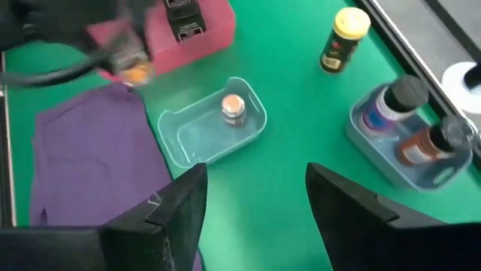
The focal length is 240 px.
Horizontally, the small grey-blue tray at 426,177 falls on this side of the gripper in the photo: right
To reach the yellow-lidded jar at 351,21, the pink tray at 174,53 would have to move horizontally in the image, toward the right.
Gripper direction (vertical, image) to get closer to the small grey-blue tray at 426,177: down.
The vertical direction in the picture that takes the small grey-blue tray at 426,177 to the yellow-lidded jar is up.
